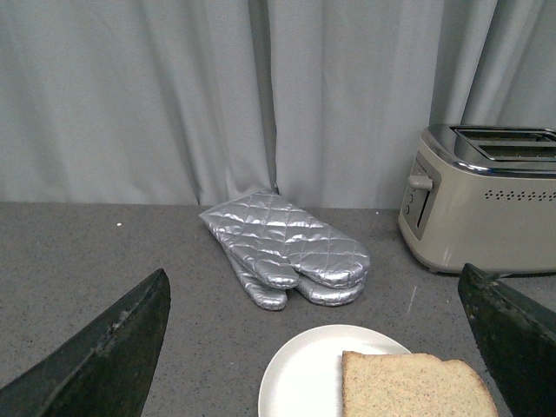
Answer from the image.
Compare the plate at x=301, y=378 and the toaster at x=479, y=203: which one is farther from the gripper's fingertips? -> The toaster
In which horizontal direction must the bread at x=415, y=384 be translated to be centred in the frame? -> Left
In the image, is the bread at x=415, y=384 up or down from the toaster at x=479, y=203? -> Down
